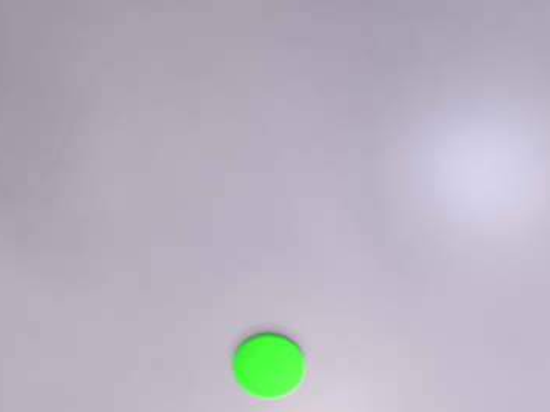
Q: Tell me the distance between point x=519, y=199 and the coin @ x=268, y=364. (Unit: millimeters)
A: 95 millimeters
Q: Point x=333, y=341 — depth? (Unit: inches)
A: 6.9 inches
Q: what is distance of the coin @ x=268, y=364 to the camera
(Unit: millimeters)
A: 174 millimeters
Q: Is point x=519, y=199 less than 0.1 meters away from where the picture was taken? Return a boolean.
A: false
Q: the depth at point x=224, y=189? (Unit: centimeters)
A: 16.3 centimeters
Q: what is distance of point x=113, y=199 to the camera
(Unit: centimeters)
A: 16.4 centimeters
